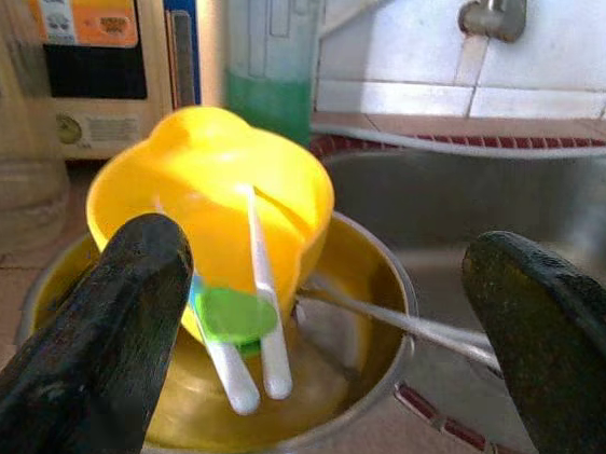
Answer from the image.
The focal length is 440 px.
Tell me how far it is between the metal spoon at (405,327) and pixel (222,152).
13.7 cm or so.
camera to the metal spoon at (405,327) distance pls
The depth is 18.0 cm.
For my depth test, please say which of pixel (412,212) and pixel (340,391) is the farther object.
Pixel (412,212) lies farther out.
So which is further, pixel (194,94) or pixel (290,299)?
It's pixel (194,94).
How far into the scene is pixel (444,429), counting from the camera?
Roughly 18.0 cm.
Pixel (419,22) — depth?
It's roughly 46.8 cm from the lens.
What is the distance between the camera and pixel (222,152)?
It's about 24.6 cm away.
